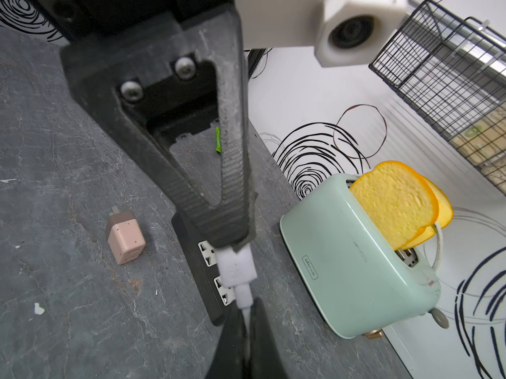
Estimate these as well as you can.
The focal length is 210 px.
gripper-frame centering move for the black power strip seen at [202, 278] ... left 5.9 cm / down 13.5 cm
